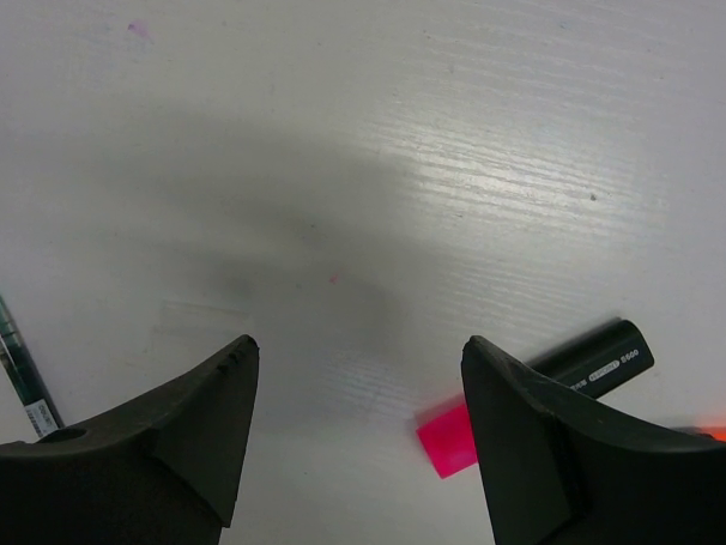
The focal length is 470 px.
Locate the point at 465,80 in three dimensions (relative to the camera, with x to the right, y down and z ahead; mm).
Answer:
(41, -77, 189)

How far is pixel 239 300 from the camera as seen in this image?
0.684 feet

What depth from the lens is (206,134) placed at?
197 mm

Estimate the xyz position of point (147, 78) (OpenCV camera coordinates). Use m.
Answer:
(-0.089, -0.080, 0.194)

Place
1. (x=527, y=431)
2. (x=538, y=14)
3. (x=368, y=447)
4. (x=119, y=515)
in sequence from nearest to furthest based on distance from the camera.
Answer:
(x=119, y=515) < (x=527, y=431) < (x=538, y=14) < (x=368, y=447)

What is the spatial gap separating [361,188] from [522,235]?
7.1cm

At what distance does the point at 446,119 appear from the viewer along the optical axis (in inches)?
7.57

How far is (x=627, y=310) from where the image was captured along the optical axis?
0.203 meters

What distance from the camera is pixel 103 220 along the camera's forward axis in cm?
20.4

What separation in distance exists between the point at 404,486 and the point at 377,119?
0.167 meters

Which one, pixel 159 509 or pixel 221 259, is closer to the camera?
pixel 159 509

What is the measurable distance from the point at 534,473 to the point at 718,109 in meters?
0.182

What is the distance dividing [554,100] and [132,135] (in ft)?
0.575

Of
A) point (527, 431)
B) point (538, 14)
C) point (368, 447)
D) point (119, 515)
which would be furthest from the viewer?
point (368, 447)

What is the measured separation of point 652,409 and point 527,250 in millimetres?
94

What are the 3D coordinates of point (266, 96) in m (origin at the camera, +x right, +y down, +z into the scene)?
(-0.040, -0.072, 0.193)

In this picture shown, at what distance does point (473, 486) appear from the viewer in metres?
0.219

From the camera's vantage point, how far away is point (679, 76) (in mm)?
186

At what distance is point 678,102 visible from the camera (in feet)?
0.616

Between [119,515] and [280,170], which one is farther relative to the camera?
[280,170]

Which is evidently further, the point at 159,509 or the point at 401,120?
the point at 401,120

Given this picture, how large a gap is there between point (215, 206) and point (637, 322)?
190mm

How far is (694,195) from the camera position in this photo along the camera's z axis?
19.4cm
